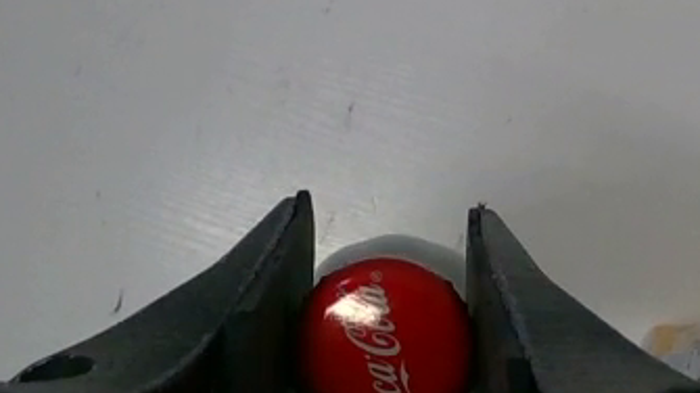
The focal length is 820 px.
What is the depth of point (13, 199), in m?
0.404
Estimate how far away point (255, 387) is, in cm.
7.0
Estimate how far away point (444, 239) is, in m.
0.403
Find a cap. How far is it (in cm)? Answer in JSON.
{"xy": [385, 329], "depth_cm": 8.9}
